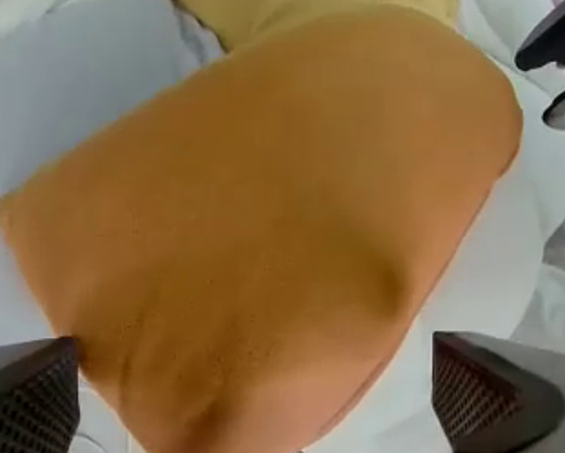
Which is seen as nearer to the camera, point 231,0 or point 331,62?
point 331,62

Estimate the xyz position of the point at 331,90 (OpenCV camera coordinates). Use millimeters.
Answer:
(21, -57, 107)

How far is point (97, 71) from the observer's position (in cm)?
16.3

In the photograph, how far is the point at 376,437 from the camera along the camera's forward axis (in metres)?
0.20

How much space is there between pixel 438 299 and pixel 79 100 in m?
0.33

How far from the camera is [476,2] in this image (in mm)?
289

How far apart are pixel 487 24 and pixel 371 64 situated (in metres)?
0.40

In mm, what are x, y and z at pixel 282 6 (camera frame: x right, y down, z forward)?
(2, -202, 208)

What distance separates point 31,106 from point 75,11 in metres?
0.10

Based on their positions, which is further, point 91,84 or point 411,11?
point 91,84

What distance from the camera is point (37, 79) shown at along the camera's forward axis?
0.14m

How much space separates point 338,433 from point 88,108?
1.018ft

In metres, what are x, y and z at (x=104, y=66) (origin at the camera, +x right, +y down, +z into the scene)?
(-0.136, -0.121, 0.166)

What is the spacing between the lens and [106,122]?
16.3 cm

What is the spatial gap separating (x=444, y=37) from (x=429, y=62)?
0.105ft

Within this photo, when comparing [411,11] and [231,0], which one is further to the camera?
[231,0]

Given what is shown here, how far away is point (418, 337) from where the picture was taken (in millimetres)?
215

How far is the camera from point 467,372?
0.250 feet

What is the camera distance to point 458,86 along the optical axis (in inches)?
4.85

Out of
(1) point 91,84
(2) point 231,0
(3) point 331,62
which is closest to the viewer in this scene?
(3) point 331,62

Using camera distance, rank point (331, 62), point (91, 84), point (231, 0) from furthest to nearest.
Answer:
1. point (231, 0)
2. point (91, 84)
3. point (331, 62)

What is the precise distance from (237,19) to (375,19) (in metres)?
0.15

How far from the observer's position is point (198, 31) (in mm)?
204
